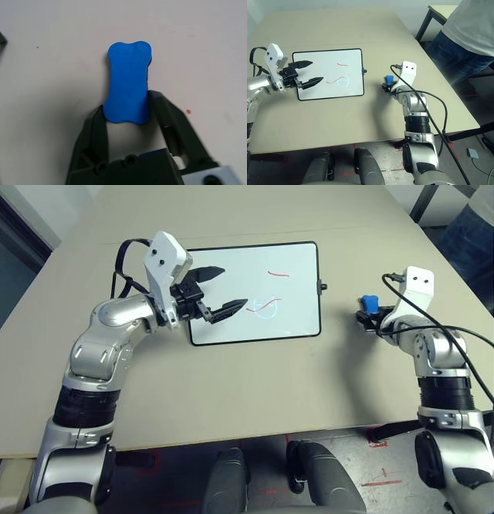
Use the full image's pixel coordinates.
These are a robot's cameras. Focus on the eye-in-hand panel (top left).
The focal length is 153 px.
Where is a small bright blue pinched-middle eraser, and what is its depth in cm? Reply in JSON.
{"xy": [128, 83], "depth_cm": 13.3}
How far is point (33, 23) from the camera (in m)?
0.18
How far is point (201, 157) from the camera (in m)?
0.07
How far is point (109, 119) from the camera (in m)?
0.13
